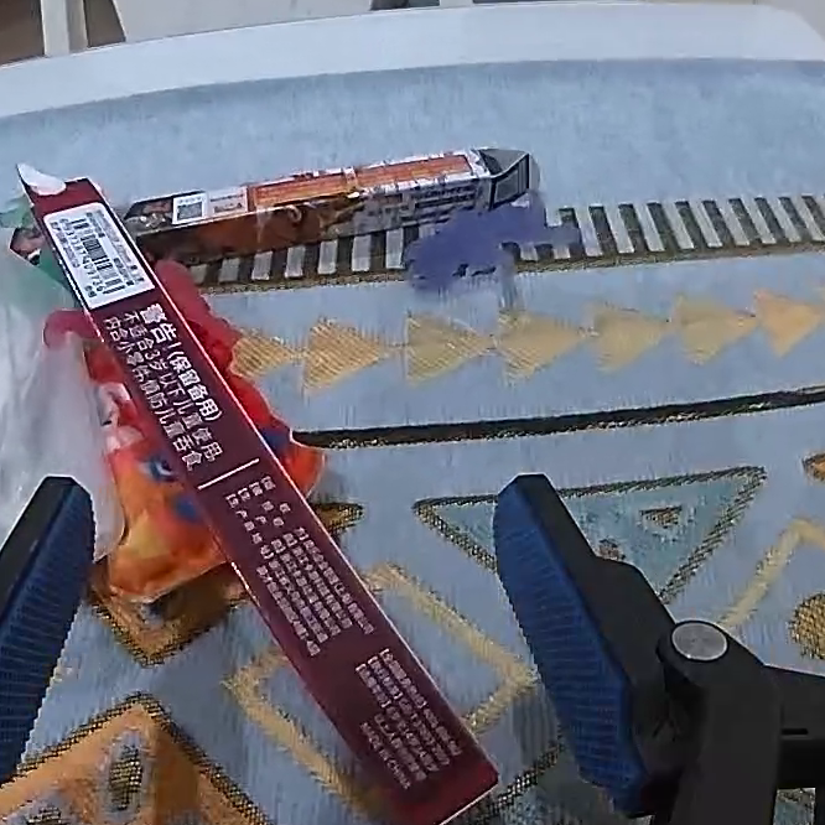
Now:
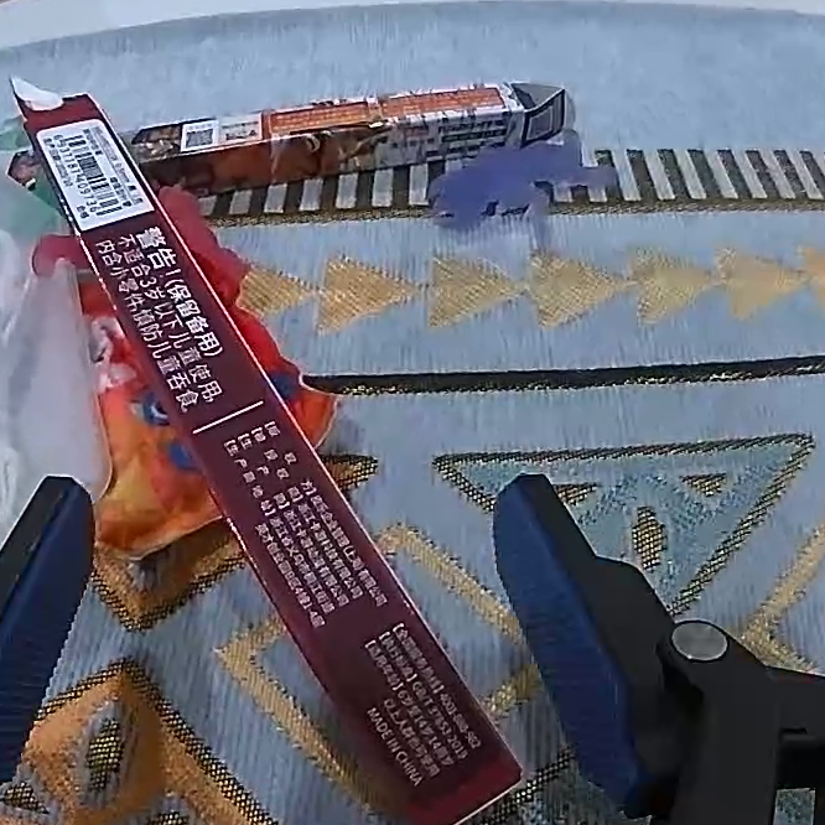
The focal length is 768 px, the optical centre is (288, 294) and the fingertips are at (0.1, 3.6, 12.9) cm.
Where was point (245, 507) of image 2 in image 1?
[246, 552]
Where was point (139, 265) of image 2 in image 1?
[143, 340]
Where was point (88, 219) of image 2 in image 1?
[95, 298]
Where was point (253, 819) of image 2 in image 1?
out of view
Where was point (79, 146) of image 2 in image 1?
[83, 229]
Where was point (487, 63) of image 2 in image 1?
[457, 126]
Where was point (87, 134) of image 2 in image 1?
[89, 217]
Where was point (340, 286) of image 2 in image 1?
[323, 348]
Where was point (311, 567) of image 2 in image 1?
[306, 603]
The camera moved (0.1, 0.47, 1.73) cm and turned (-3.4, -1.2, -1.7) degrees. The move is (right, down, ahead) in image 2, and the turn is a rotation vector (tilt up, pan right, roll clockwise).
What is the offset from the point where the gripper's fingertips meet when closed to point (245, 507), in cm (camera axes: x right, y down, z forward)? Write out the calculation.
Same point in image 1: (246, 552)
Lens distortion: small
Corrected for the turn = (246, 552) rotated by (3.4, 1.2, 1.7) degrees = (256, 501)
Shift in x = 256 - 245 = 11 px
Pixels from centre = 256 - 288 = -32 px
Depth = (focal length * move right - pixels from centre * move ahead) / shift = (768 * 0.1 - (-32) * 1.73) / 11 = (76.8 - (-55.36)) / 11 = 132.16 / 11 = 12.0 cm
Right of the camera = (x - centre x) * depth / focal length = (245 - 288) * 12.0 / 768 = -0.7 cm
Down from the camera = (y - centre y) * depth / focal length = (507 - 294) * 12.0 / 768 = 3.3 cm
From the fingertips = (right, down, depth) - fingertips = (-0.7, 3.3, 12.0) - (0.1, 3.6, 12.9) = (-0.8, -0.3, -0.9) cm
Between the fingers? yes
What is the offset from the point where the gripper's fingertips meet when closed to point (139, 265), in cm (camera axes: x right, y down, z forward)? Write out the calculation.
Same point in image 1: (143, 340)
Lens distortion: small
Corrected for the turn = (143, 340) rotated by (3.4, 1.2, 1.7) degrees = (159, 290)
Shift in y = 290 - 265 = 25 px
Pixels from centre = 290 - 294 = -4 px
Depth = (focal length * move down - pixels from centre * move ahead) / shift = (768 * 0.47 - (-4) * 1.73) / 25 = (360.96 - (-6.92)) / 25 = 367.88 / 25 = 14.7 cm
Right of the camera = (x - centre x) * depth / focal length = (139 - 288) * 14.7 / 768 = -2.9 cm
Down from the camera = (y - centre y) * depth / focal length = (265 - 294) * 14.7 / 768 = -0.6 cm
From the fingertips = (right, down, depth) - fingertips = (-2.9, -0.6, 14.7) - (0.1, 3.6, 12.9) = (-3.0, -4.2, 1.8) cm
Between the fingers? no
